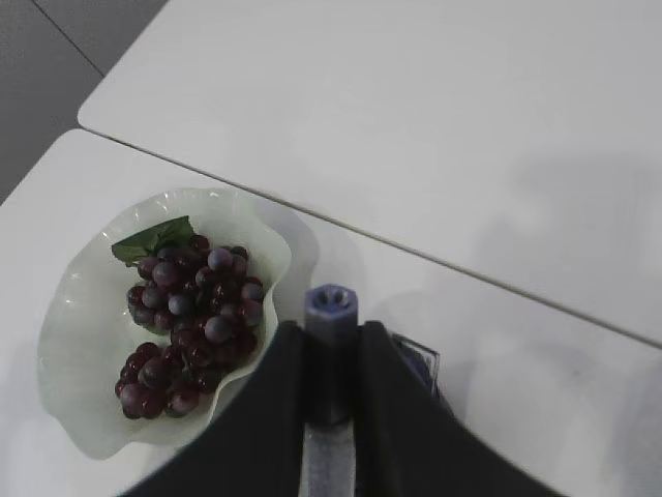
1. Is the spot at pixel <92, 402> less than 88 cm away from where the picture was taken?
yes
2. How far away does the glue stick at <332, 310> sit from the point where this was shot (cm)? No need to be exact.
10
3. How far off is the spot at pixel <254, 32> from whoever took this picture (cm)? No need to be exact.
63
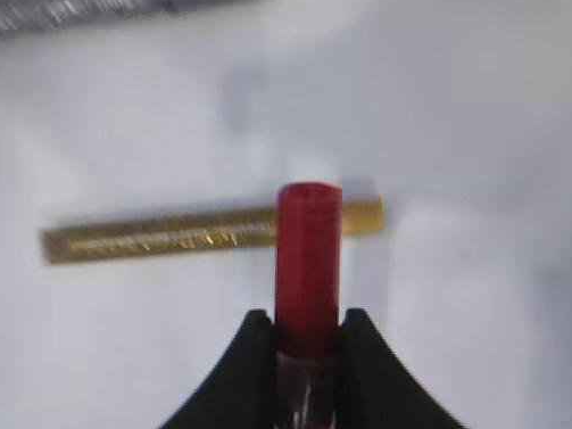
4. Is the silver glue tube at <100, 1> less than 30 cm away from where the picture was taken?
yes
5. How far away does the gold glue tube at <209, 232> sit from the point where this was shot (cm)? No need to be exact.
20
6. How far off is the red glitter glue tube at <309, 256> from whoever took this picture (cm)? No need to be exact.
10
